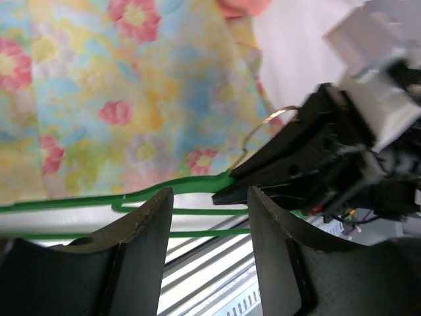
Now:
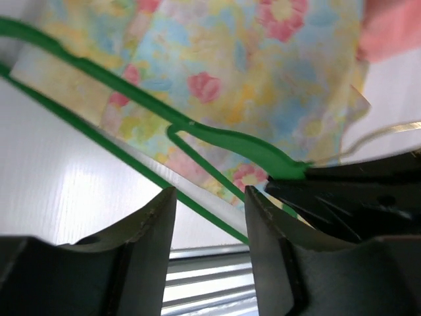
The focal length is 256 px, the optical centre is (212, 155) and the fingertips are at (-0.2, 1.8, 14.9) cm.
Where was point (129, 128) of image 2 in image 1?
[73, 183]
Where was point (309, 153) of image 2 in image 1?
[236, 115]
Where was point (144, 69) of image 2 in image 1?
[55, 131]
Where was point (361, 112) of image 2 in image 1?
[260, 58]
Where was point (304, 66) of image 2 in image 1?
[184, 49]
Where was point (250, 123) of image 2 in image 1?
[172, 118]
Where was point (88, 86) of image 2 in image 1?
[17, 175]
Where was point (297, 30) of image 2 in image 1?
[159, 25]
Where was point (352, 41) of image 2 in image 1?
[212, 8]
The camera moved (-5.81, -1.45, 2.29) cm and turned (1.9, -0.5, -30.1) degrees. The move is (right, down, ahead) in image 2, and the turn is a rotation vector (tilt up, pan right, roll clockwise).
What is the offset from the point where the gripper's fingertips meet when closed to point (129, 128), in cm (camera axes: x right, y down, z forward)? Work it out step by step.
In image 1: (73, 183)
Lens distortion: small
Without the rotation = (73, 183) rotated by (-1.9, 0.5, 30.1) degrees = (78, 118)
Parallax in x = 78 - 129 = -51 px
Pixels from centre = 78 - 212 = -134 px
Depth = (focal length * move right - pixels from centre * move ahead) / parallax = (256 * (-5.81) - (-134) * 2.29) / (-51) = (-1487.36 - (-306.86)) / (-51) = -1180.5 / (-51) = 23.1 cm
Right of the camera = (x - centre x) * depth / focal length = (129 - 212) * 23.1 / 256 = -7.5 cm
Down from the camera = (y - centre y) * depth / focal length = (128 - 155) * 23.1 / 256 = -2.4 cm
From the fingertips = (right, down, depth) - fingertips = (-7.5, -2.4, 23.1) - (-0.2, 1.8, 14.9) = (-7.3, -4.2, 8.2) cm
Would the fingertips close on that exact spot? no
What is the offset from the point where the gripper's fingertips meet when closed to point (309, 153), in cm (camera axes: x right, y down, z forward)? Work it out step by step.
In image 1: (236, 115)
Lens distortion: small
Without the rotation = (236, 115) rotated by (-1.9, 0.5, 30.1) degrees = (253, 141)
Parallax in x = 253 - 309 = -56 px
Pixels from centre = 253 - 212 = 41 px
Depth = (focal length * move right - pixels from centre * move ahead) / parallax = (256 * (-5.81) - 41 * 2.29) / (-56) = (-1487.36 - 93.89) / (-56) = -1581.25 / (-56) = 28.2 cm
Right of the camera = (x - centre x) * depth / focal length = (309 - 212) * 28.2 / 256 = 10.7 cm
Down from the camera = (y - centre y) * depth / focal length = (153 - 155) * 28.2 / 256 = -0.2 cm
From the fingertips = (right, down, depth) - fingertips = (10.7, -0.2, 28.2) - (-0.2, 1.8, 14.9) = (10.9, -2.0, 13.3) cm
Would the fingertips close on that exact spot? no
